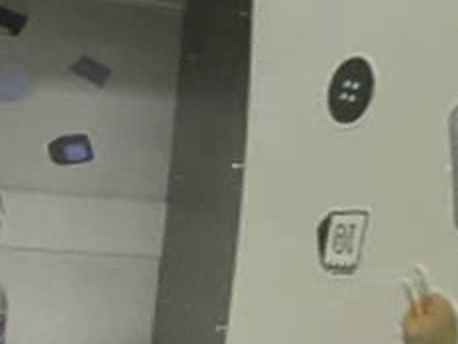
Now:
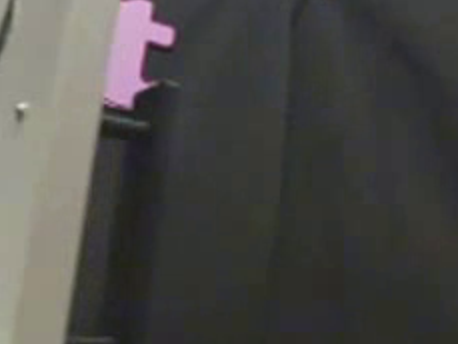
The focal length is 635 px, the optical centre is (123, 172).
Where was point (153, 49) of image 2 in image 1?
hidden
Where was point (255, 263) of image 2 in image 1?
out of view
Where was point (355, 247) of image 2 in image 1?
out of view
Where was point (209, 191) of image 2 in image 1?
hidden
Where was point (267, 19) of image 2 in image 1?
out of view
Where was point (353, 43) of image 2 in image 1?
out of view
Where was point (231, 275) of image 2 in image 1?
out of view
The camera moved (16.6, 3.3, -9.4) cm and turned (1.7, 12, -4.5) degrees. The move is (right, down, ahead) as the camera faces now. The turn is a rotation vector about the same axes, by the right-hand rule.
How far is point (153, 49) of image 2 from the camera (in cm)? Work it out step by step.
In image 1: hidden, so can't triangulate
Depth ≈ 116.5 cm
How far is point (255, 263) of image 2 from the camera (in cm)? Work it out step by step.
In image 1: out of view, so can't triangulate
Depth ≈ 119.6 cm
